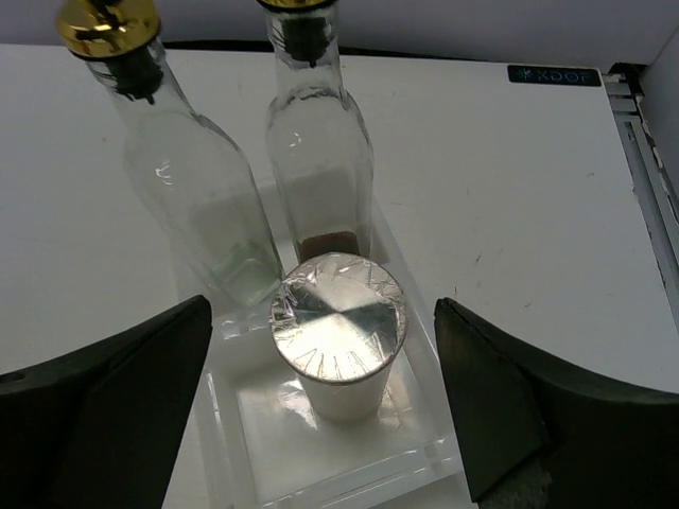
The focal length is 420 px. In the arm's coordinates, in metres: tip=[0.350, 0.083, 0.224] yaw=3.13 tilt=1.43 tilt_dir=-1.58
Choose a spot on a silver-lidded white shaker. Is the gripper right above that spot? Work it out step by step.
Silver-lidded white shaker: pixel (337, 318)
Where the gripper would land: (332, 354)
Gap right in the picture: about 0.003 m
Gap up in the picture: about 0.017 m
Picture right, in the arm's axes = (cos(yaw), sin(yaw)) = (cos(3.13), sin(3.13)) = (-1.000, 0.012)
Picture up, in the arm's axes = (-sin(yaw), cos(yaw)) = (-0.012, -1.000)
Move = gap right * picture right + gap up * picture up = 0.003 * (-1.000, 0.012) + 0.017 * (-0.012, -1.000) = (-0.003, -0.017) m
Goal = tip + move = (0.350, 0.083) + (-0.003, -0.017) = (0.347, 0.066) m
Distance to move = sqrt((-0.003)^2 + (-0.017)^2) = 0.017 m
Lined up (within 0.02 m)? 0.017 < 0.02, so yes
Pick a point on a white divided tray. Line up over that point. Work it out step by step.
White divided tray: pixel (274, 455)
Where the gripper would land: (332, 354)
Gap right in the picture: about -0.054 m
Gap up in the picture: about -0.028 m
Picture right, in the arm's axes = (cos(yaw), sin(yaw)) = (cos(3.13), sin(3.13)) = (-1.000, 0.012)
Picture up, in the arm's axes = (-sin(yaw), cos(yaw)) = (-0.012, -1.000)
Move = gap right * picture right + gap up * picture up = -0.054 * (-1.000, 0.012) + (-0.028) * (-0.012, -1.000) = (0.054, 0.027) m
Goal = tip + move = (0.350, 0.083) + (0.054, 0.027) = (0.404, 0.110) m
Distance to move = sqrt(0.054^2 + 0.027^2) = 0.060 m
Lined up before moving (within 0.02 m)? 0.060 >= 0.02, so no
